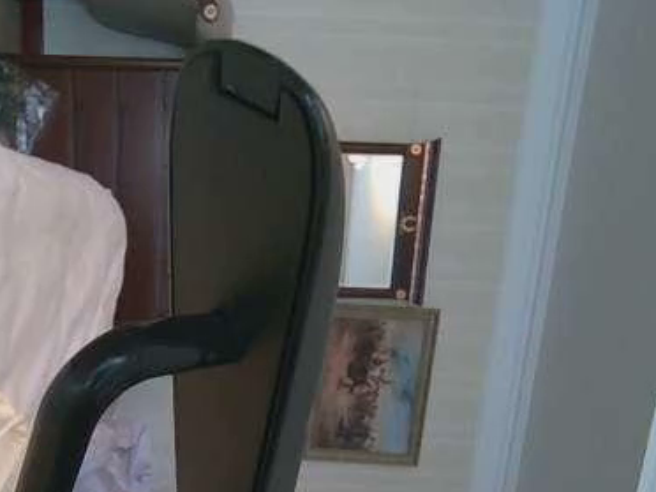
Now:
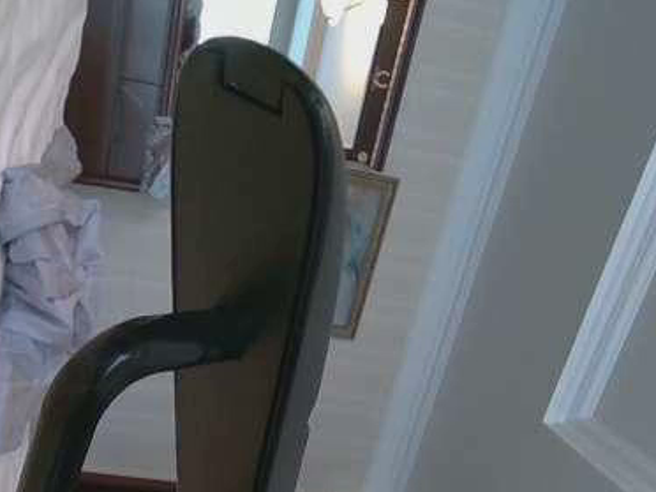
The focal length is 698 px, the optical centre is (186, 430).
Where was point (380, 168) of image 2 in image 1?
[419, 301]
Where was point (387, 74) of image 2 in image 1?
[413, 219]
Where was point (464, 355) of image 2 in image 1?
[534, 471]
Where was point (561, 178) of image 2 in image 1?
[602, 295]
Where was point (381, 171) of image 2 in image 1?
[421, 305]
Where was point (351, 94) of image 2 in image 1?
[383, 239]
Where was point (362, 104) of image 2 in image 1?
[394, 248]
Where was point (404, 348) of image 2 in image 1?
[471, 468]
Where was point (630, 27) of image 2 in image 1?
[641, 154]
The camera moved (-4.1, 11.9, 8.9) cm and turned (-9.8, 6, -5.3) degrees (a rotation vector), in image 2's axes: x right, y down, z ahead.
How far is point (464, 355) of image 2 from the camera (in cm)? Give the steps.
In image 1: (534, 471)
Lens distortion: small
With the camera's turn undone = (534, 471) rotated by (9.8, -6, 5.3) degrees = (448, 380)
Disparity in y = 380 − 355 = 25 px
Pixels from centre = 380 − 430 = -50 px
Depth = (focal length × move down − pixels from centre × move ahead) / disparity = (698 × 11.9 − (-50) × 8.9) / 25 = (8306.2 − (-445)) / 25 = 8751.2 / 25 = 350.0 cm
